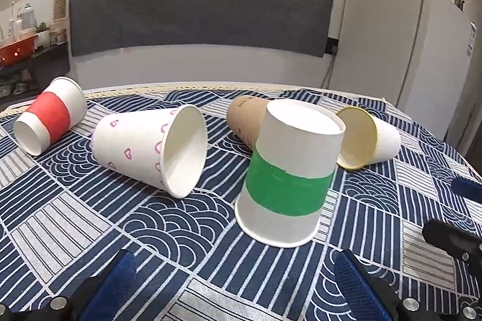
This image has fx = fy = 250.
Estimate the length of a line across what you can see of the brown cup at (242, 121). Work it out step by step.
True size: about 4.8 cm
Opposite edges: (238, 137), (251, 96)
Size in pixels = sqrt((251 - 238)^2 + (137 - 96)^2) = 43 px
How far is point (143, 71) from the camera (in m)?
0.91
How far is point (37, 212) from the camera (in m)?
0.17
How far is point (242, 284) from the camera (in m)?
0.15
